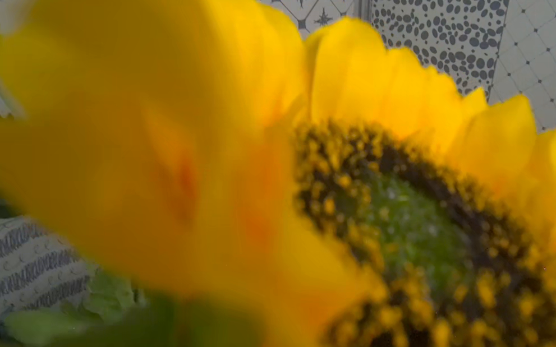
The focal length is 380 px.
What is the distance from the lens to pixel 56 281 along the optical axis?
0.640 meters

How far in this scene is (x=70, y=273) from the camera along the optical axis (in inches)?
25.60

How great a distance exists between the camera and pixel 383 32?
874 mm

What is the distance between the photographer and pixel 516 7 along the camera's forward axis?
2.045 ft

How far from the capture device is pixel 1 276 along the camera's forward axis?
23.26 inches

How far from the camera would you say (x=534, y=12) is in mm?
603

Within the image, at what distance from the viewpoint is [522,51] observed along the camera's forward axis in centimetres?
64.2

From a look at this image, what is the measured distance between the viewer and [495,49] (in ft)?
2.230

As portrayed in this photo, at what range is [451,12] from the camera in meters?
0.724
